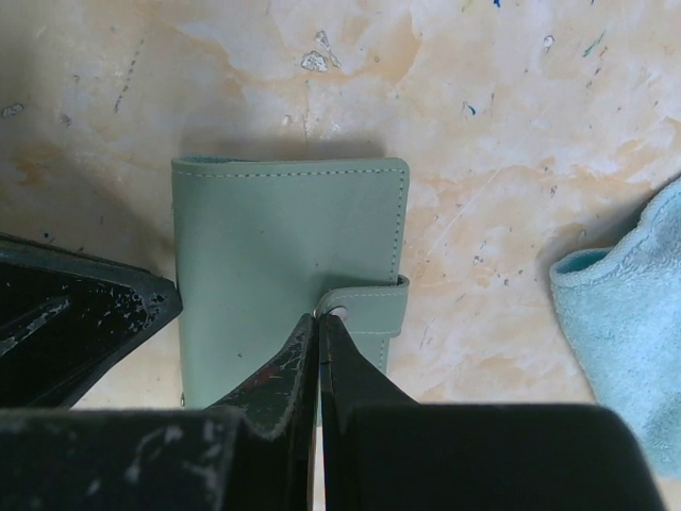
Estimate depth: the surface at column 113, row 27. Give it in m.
0.123
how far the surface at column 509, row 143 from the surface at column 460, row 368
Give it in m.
0.104
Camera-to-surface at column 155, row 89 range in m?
0.132
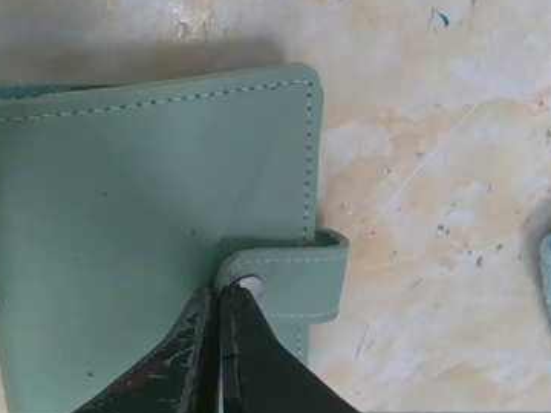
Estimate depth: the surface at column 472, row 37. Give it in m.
0.170
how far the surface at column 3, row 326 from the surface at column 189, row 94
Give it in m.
0.066
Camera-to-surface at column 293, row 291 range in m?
0.156
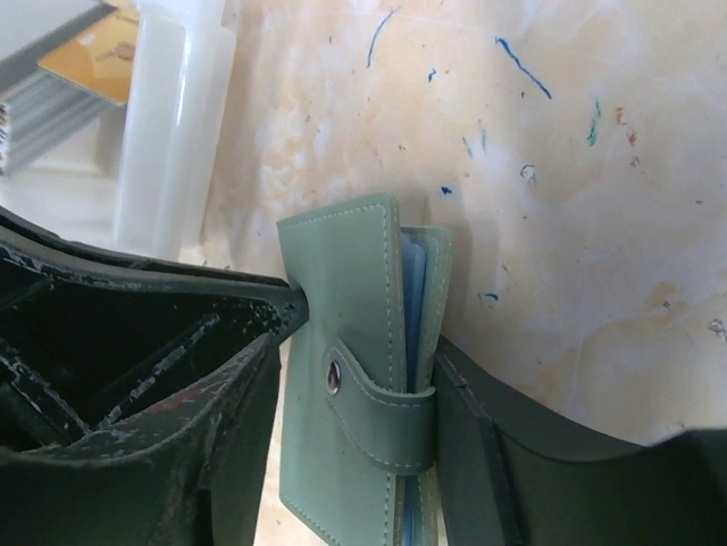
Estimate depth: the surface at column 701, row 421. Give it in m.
0.106
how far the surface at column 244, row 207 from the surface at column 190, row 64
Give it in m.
0.061
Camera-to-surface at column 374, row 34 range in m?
0.164
